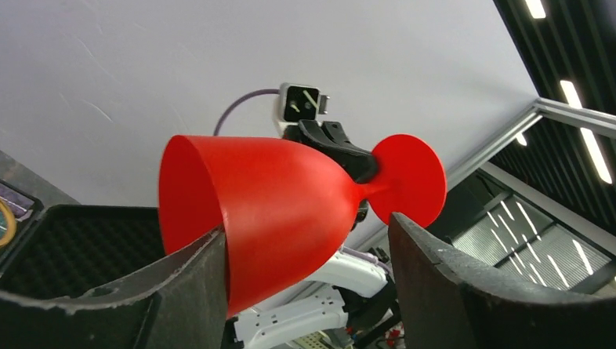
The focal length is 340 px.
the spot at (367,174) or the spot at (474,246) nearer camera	the spot at (367,174)
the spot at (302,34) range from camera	686 millimetres
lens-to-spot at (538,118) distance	800 millimetres
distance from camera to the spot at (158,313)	64 millimetres
